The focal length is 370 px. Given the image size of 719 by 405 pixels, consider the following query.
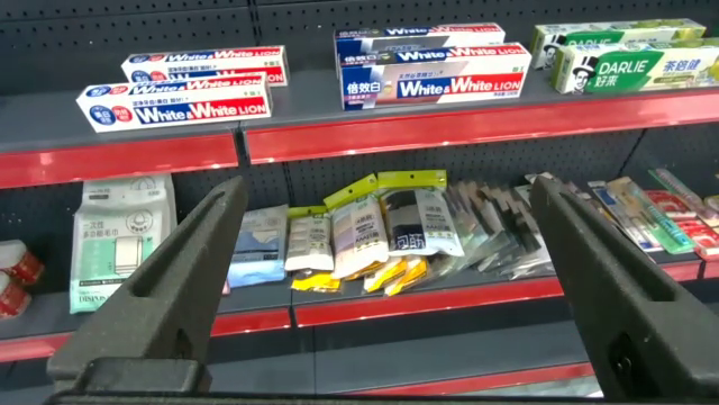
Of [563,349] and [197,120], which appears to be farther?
[563,349]

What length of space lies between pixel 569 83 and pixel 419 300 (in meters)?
0.457

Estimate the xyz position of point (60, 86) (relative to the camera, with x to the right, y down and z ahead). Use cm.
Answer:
(-52.7, -21.2, 67.7)

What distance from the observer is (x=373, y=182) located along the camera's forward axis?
0.842 meters

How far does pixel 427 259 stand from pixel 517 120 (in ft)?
1.136

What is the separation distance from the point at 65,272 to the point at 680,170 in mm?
1521

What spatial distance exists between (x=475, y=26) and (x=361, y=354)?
33.68 inches

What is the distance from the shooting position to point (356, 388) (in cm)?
95.9

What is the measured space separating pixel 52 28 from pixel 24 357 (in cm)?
62.3

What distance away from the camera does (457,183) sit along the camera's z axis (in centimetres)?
90.2

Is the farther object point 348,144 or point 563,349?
point 563,349

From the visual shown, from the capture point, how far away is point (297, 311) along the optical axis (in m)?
0.749

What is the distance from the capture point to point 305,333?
1086mm

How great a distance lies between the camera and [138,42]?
66.0cm

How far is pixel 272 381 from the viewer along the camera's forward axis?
1.009 m

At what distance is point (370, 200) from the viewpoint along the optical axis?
825 mm

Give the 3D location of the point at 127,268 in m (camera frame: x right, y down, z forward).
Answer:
(-0.450, 0.128, 0.749)

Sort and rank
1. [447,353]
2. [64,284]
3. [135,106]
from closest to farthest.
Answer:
[135,106] < [64,284] < [447,353]

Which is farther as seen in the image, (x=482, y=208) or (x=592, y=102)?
(x=482, y=208)

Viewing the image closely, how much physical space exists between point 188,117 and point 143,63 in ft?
0.393

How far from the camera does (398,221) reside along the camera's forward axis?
0.764 metres

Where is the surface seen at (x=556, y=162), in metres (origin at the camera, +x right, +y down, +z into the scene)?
(0.502, -0.102, 0.919)

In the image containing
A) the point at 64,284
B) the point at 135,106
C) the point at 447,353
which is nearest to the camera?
the point at 135,106
